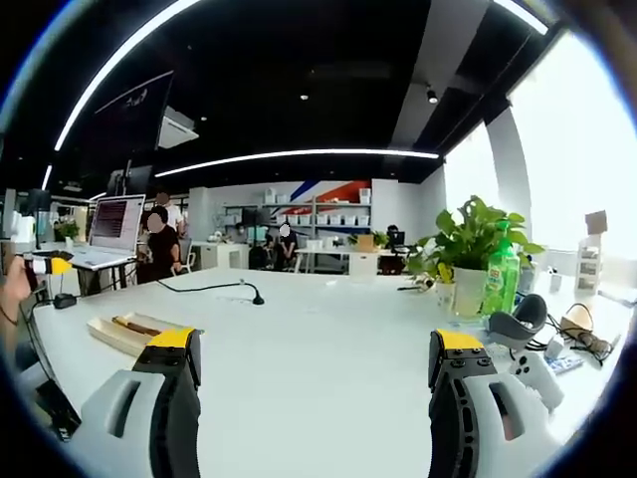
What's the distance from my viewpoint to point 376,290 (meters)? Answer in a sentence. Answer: The camera sees point 376,290 at a depth of 0.806 m.
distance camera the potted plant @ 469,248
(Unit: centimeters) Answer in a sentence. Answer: The camera sees the potted plant @ 469,248 at a depth of 50.3 cm.
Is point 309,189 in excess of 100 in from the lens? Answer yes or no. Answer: yes
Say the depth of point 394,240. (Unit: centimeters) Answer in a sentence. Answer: Point 394,240 has a depth from the camera of 320.5 cm.
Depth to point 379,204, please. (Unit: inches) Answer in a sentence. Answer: Point 379,204 lies at roughly 186.5 in from the camera.
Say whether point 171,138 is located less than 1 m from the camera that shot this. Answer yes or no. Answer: no
